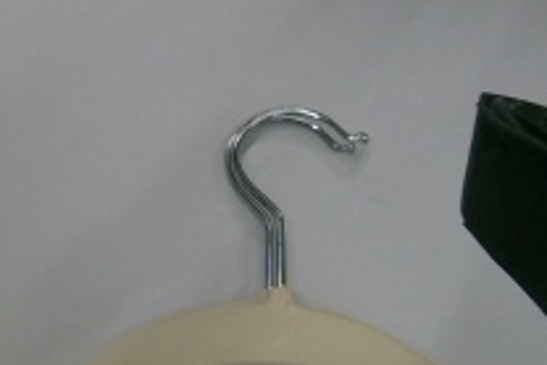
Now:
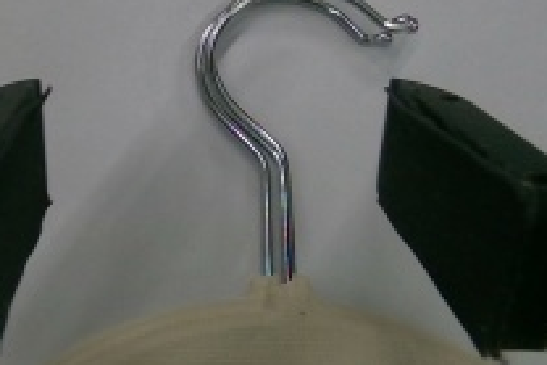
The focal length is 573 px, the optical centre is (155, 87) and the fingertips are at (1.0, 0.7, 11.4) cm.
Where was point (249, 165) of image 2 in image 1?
[259, 224]
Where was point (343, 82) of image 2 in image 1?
[323, 175]
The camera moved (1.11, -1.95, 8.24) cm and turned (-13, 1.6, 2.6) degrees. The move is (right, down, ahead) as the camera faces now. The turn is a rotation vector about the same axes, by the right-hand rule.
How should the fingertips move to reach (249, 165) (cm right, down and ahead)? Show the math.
Same point in image 1: (259, 224)
Lens distortion: small
With the camera's turn undone = (259, 224) rotated by (13, -1.6, -2.6) degrees = (243, 87)
Shift in y = 87 - 165 = -78 px
Pixels from centre = 87 - 87 = 0 px
Depth = (focal length · move down - pixels from centre · move ahead) / shift = (573 · (-1.95) - 0 · 8.24) / (-78) = (-1117.35 - 0) / (-78) = -1117.35 / (-78) = 14.3 cm
Right of the camera = (x - centre x) · depth / focal length = (249 - 155) · 14.3 / 573 = 2.3 cm
Down from the camera = (y - centre y) · depth / focal length = (165 - 87) · 14.3 / 573 = 1.9 cm
From the fingertips = (right, down, depth) - fingertips = (2.3, 1.9, 14.3) - (1.0, 0.7, 11.4) = (1.3, 1.2, 2.9) cm
Would the fingertips close on that exact spot? no
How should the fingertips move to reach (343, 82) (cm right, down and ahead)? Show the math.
Same point in image 1: (323, 175)
Lens distortion: small
With the camera's turn undone = (323, 175) rotated by (13, -1.6, -2.6) degrees = (305, 37)
Shift in y = 37 - 82 = -45 px
Pixels from centre = 37 - 87 = -50 px
Depth = (focal length · move down - pixels from centre · move ahead) / shift = (573 · (-1.95) - (-50) · 8.24) / (-45) = (-1117.35 - (-412)) / (-45) = -705.35 / (-45) = 15.7 cm
Right of the camera = (x - centre x) · depth / focal length = (343 - 155) · 15.7 / 573 = 5.2 cm
Down from the camera = (y - centre y) · depth / focal length = (82 - 87) · 15.7 / 573 = -0.1 cm
From the fingertips = (right, down, depth) - fingertips = (5.2, -0.1, 15.7) - (1.0, 0.7, 11.4) = (4.2, -0.8, 4.3) cm
Would the fingertips close on that exact spot? no
